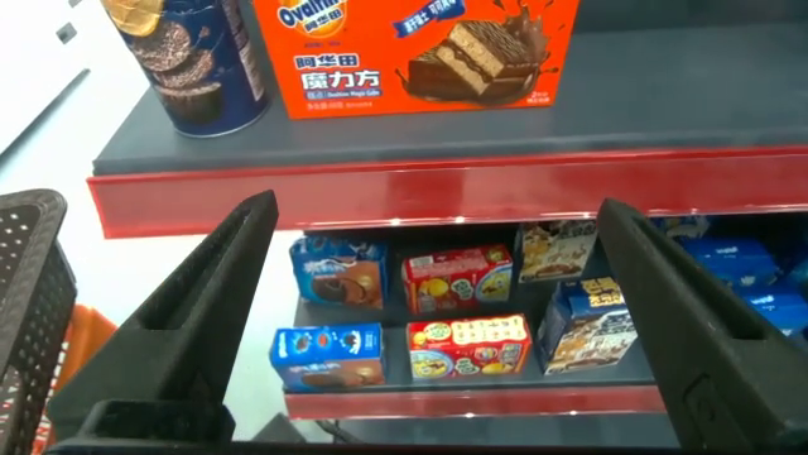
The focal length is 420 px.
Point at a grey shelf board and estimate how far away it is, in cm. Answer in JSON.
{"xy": [695, 86], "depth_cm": 26.5}
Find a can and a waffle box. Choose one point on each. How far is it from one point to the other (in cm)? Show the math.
Can: at (186, 38), depth ≈ 21.8 cm
Waffle box: at (408, 56), depth ≈ 23.5 cm
Offset across the image ≈ 11.8 cm
Depth offset = 23.5 - 21.8 = 1.7 cm
Distance = √(offset across the image² + depth offset²) = √(11.8² + 1.7²) = 11.9 cm
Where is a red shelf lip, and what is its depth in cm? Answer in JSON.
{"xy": [745, 178], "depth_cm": 23.5}
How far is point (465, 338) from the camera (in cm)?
50.7
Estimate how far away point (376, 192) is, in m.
0.246
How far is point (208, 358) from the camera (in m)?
0.085
